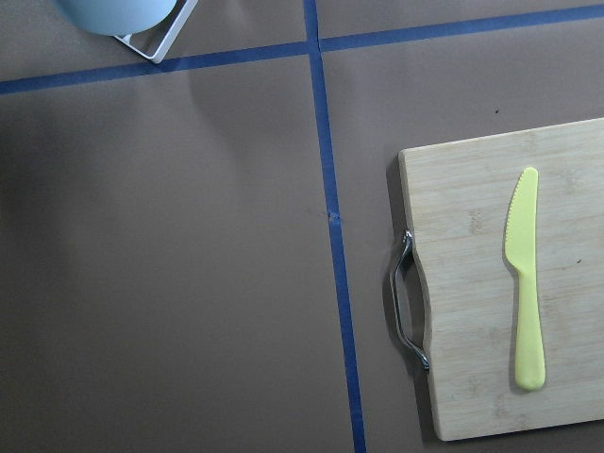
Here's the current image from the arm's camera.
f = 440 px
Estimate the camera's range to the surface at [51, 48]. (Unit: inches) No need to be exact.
It's roughly 13 inches from the lens.
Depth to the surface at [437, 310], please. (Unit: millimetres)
Approximately 340 millimetres.
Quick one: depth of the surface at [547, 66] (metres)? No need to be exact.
0.34 metres from the camera.
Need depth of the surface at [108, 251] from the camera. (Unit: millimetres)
349 millimetres, roughly.
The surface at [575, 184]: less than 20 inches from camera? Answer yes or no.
yes
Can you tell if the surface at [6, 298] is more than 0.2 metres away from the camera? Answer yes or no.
yes
